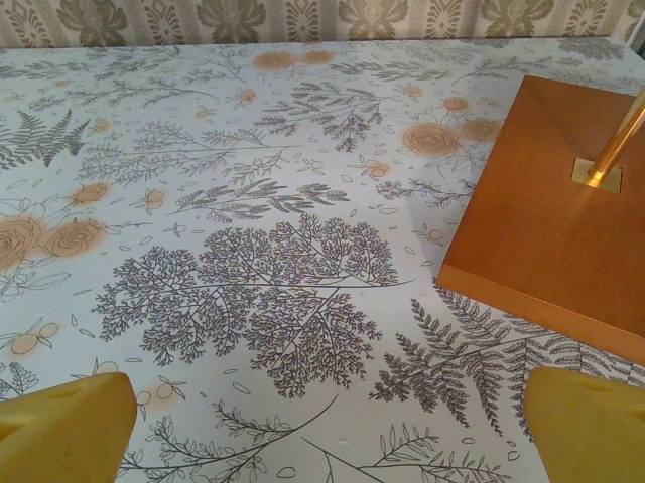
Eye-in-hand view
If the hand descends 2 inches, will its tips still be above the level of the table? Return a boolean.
true

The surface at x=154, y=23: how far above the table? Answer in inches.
0.7

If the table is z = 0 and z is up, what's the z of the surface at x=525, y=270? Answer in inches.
0.7

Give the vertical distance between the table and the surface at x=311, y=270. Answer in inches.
0.0

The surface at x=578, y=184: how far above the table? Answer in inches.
0.7

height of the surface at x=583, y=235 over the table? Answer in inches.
0.7

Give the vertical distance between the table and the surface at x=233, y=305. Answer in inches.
0.0

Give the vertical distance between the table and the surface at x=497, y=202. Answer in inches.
0.7

